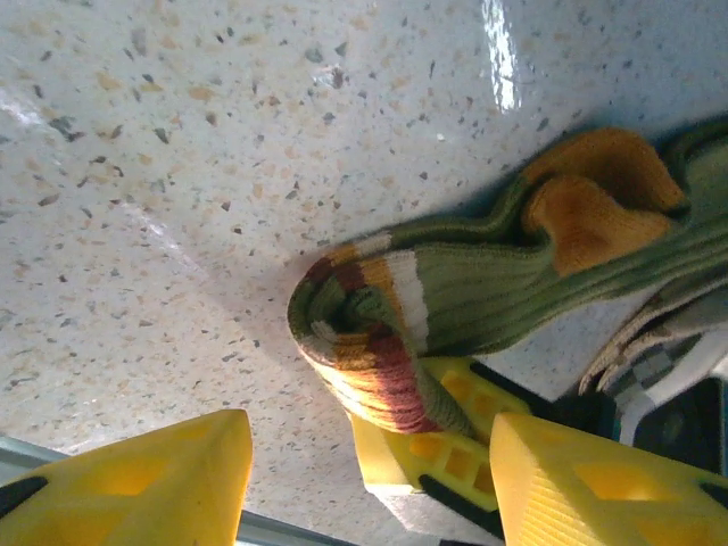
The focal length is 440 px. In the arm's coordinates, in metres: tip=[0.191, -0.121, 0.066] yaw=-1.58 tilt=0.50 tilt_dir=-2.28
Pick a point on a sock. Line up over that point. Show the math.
Sock: at (444, 287)
Going straight down, the gripper lands at: (326, 333)
Error right in the image ~ 0.047 m
Error up in the image ~ -0.021 m, after correcting for the viewing angle (in raw pixels, the point is above the landing spot)
Image right, in the arm's axes = (cos(yaw), sin(yaw)) = (cos(-1.58), sin(-1.58)) = (-0.009, -1.000)
Image up, in the arm's axes = (-sin(yaw), cos(yaw)) = (1.000, -0.009)
Move = error right * image right + error up * image up = 0.047 * (-0.009, -1.000) + (-0.021) * (1.000, -0.009) = (-0.021, -0.047) m
New position = tip + move = (0.191, -0.121) + (-0.021, -0.047) = (0.170, -0.168) m
Length of the move = sqrt((-0.021)**2 + (-0.047)**2) = 0.051 m
Lined up before moving (within 0.02 m)? 0.051 >= 0.02, so no
